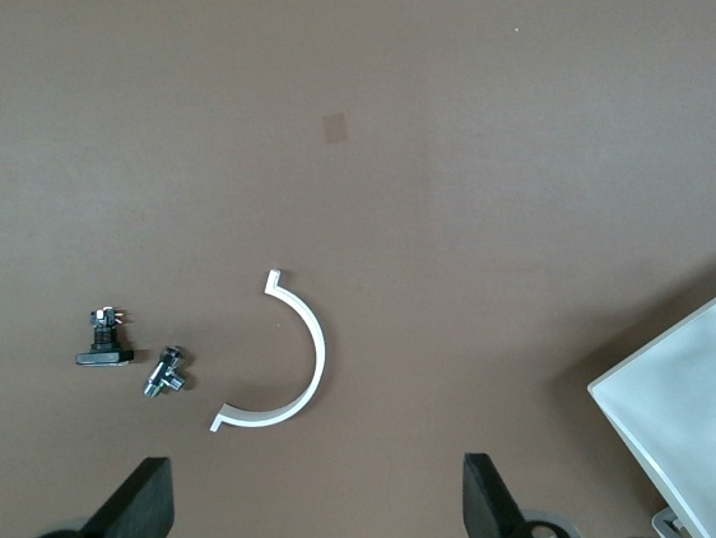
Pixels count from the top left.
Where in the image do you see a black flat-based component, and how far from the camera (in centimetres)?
x=103, y=346, 54.1 cm
